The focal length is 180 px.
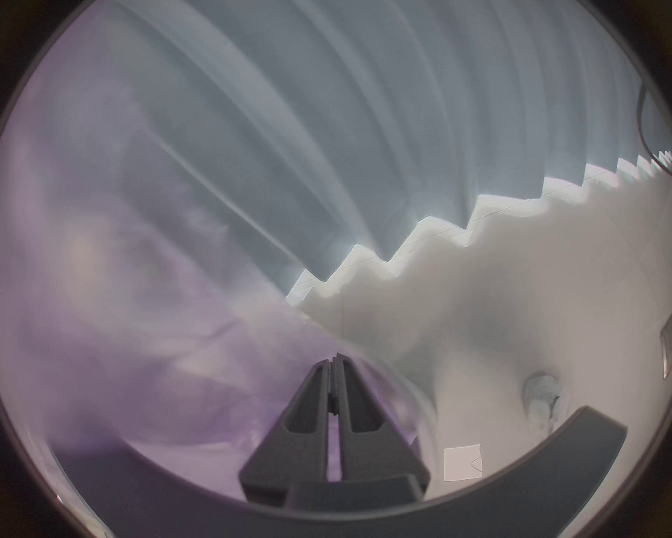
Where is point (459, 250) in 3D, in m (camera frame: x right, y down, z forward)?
(0.292, -0.046, 0.374)

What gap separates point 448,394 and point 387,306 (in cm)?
22.1

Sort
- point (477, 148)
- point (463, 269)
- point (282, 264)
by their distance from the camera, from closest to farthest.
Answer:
1. point (477, 148)
2. point (463, 269)
3. point (282, 264)

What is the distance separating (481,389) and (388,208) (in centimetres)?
41.7

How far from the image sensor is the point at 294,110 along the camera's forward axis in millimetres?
237

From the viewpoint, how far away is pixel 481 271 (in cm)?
32.1

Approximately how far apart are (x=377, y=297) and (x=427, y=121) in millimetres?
382

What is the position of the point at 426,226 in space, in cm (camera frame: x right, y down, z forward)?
(25.0, -12.0, 45.6)

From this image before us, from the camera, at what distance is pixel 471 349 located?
26.4 centimetres

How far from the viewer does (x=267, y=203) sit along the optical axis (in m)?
0.382

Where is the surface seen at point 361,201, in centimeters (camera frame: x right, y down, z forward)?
(5.7, -14.8, 37.6)

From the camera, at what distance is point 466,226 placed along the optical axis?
0.386 metres

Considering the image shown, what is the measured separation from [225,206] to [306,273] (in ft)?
0.939

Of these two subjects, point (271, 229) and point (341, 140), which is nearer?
point (341, 140)

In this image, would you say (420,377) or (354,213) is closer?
(420,377)

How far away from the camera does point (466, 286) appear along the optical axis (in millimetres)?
326

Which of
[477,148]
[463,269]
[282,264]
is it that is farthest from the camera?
[282,264]

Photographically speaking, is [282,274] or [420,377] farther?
[282,274]

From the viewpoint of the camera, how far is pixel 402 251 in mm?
457

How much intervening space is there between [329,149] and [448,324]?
15.90 inches

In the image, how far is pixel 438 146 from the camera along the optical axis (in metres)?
0.274

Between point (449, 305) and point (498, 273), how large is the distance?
129 mm

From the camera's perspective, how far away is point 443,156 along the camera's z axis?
285mm
